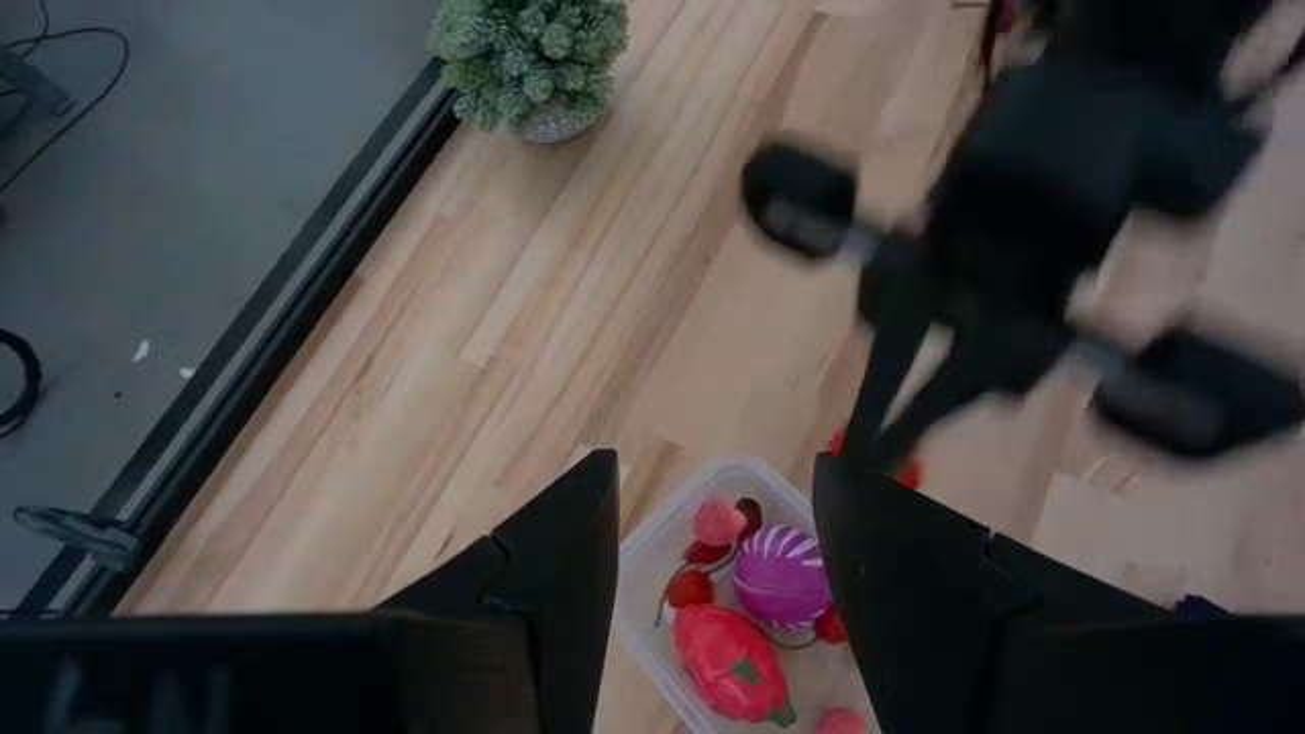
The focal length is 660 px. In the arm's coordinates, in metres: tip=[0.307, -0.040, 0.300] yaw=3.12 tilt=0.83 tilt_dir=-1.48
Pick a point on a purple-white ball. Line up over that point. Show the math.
Purple-white ball: at (781, 584)
Going straight down, the gripper lands at: (741, 641)
Gap right in the picture ≈ 0.023 m
Gap up in the picture ≈ 0.028 m
Picture right, in the arm's axes = (cos(yaw), sin(yaw)) = (cos(3.12), sin(3.12)) = (-1.000, 0.022)
Picture up, in the arm's axes = (-sin(yaw), cos(yaw)) = (-0.022, -1.000)
Move = gap right · picture right + gap up · picture up = 0.023 · (-1.000, 0.022) + 0.028 · (-0.022, -1.000) = (-0.024, -0.027) m
New position = tip + move = (0.307, -0.040) + (-0.024, -0.027) = (0.283, -0.067) m
Length of the move = √((-0.024)² + (-0.027)²) = 0.036 m
Lined up to begin with (within 0.02 m)? 0.036 ≥ 0.02, so no
